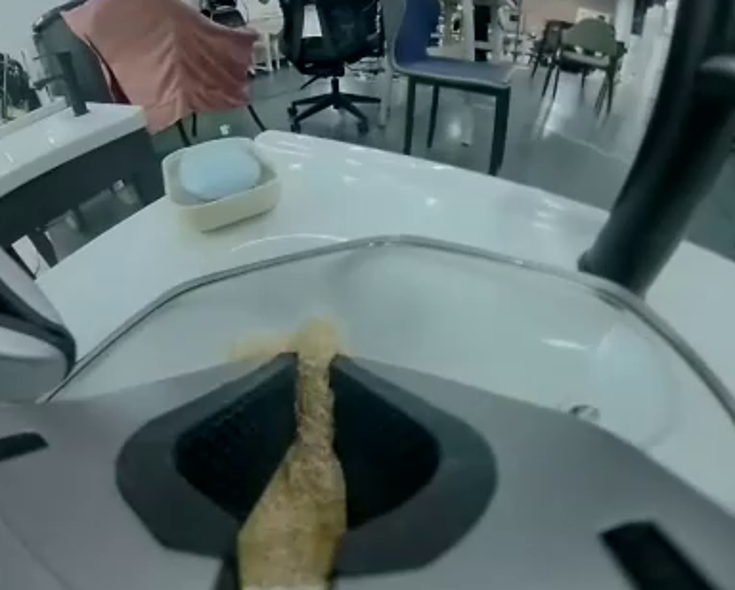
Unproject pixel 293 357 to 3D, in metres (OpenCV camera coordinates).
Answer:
(-0.027, 0.024, 0.110)

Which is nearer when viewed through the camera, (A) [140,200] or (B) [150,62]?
(A) [140,200]

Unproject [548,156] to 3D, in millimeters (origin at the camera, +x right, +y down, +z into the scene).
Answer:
(982, -663, 1315)

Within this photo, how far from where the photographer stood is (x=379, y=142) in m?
1.307

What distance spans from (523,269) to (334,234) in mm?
105

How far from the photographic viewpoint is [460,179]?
0.191 meters

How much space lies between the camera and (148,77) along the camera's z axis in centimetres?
64.6

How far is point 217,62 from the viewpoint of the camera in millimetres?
798

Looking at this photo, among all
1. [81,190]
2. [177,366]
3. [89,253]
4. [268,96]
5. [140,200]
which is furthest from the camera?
[268,96]

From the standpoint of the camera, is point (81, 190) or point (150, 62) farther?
point (150, 62)

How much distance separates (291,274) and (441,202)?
10.5 centimetres

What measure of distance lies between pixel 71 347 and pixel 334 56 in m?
1.488

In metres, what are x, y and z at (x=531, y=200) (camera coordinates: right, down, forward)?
(0.112, -0.058, 0.180)

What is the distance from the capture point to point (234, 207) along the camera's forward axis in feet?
0.507

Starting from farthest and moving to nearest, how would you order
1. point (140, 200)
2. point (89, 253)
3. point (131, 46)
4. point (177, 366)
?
point (131, 46), point (140, 200), point (89, 253), point (177, 366)

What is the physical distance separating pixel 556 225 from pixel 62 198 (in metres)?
0.672

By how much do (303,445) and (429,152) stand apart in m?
1.379

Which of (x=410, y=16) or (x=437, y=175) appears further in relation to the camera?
(x=410, y=16)

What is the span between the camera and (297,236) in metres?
0.161

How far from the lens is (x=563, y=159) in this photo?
4.268ft

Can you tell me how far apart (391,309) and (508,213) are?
0.325 ft

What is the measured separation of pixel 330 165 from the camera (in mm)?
203

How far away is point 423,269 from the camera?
0.154 metres
